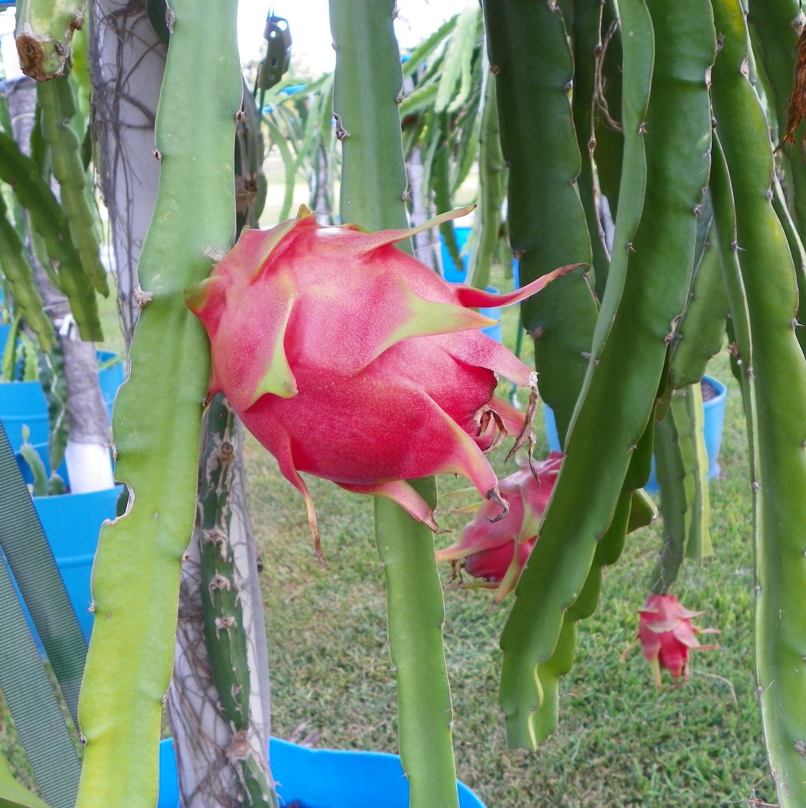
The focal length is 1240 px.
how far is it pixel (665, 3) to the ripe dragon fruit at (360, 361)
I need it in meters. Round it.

0.20 metres

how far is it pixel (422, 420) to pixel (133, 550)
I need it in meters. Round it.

0.11 metres

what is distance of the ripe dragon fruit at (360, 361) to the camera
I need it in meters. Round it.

0.42 metres

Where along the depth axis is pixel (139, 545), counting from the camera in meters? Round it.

0.44 metres

